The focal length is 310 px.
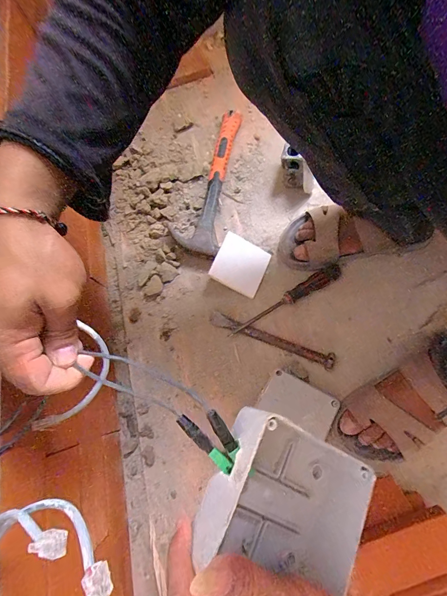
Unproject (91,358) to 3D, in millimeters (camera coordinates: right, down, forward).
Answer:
(-97, 44, 229)

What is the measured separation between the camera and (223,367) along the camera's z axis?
486 millimetres

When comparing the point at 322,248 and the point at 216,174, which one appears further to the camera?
the point at 216,174

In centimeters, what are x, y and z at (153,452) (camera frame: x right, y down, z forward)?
(-10.2, 22.6, 45.5)

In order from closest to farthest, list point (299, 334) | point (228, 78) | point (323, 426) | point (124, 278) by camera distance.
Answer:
point (323, 426)
point (299, 334)
point (124, 278)
point (228, 78)

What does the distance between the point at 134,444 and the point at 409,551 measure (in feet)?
1.237

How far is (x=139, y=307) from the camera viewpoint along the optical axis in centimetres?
52.5

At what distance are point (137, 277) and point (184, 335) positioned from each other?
13.2cm

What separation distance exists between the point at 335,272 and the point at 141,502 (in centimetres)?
45.6

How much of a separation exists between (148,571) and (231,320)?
1.200 feet

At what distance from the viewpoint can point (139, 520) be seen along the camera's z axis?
44.4 cm

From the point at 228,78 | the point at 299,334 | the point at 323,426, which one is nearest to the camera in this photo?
the point at 323,426

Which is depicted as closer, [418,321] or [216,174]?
[418,321]

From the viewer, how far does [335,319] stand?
501mm

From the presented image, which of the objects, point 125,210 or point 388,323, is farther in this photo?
point 125,210

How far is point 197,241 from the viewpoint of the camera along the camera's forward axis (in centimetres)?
52.4

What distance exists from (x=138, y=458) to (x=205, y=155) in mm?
548

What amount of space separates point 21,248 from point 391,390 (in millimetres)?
451

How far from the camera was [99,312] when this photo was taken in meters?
0.524

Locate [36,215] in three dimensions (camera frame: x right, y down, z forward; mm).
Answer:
(-119, -53, 201)

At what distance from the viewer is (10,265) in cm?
18.9

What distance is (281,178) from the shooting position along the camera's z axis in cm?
58.1

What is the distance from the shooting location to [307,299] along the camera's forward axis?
504 mm
